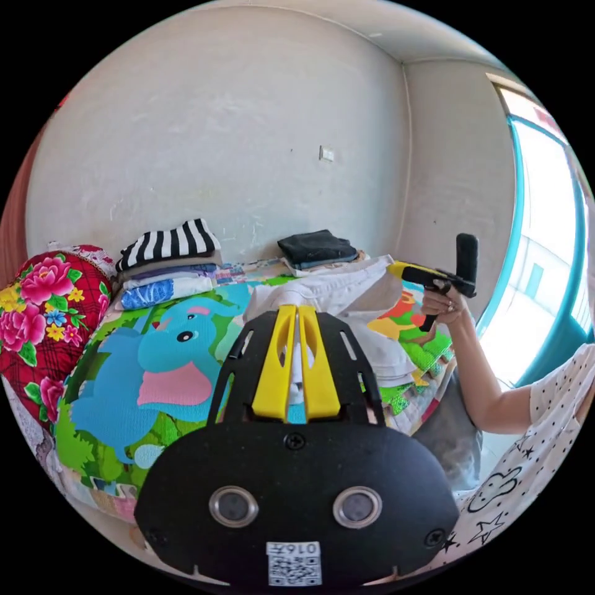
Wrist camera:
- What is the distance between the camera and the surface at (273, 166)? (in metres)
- I'd estimate 0.867 metres.
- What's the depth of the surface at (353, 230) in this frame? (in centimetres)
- Close to 140.9 centimetres.
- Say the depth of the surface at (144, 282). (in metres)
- About 0.534 metres.
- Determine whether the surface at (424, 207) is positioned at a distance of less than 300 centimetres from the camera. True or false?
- true
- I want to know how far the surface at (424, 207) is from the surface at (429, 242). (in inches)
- 14.8 inches
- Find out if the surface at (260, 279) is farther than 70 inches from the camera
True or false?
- false
